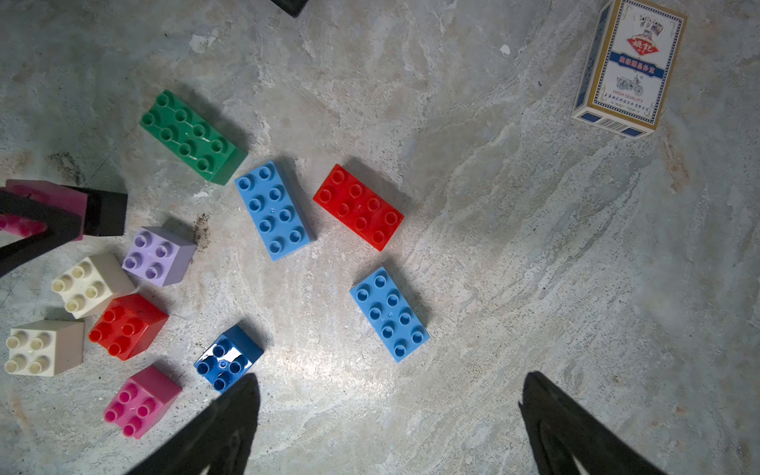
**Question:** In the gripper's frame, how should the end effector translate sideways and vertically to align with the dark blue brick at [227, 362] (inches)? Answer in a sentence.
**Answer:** The alignment correction needed for the dark blue brick at [227, 362] in the gripper's own frame is 4.7 inches to the left and 3.1 inches down.

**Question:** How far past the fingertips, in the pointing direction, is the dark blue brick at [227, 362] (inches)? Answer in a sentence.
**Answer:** Projected onto the approach axis, the distance from the fingertips to the dark blue brick at [227, 362] comes to 2.9 inches.

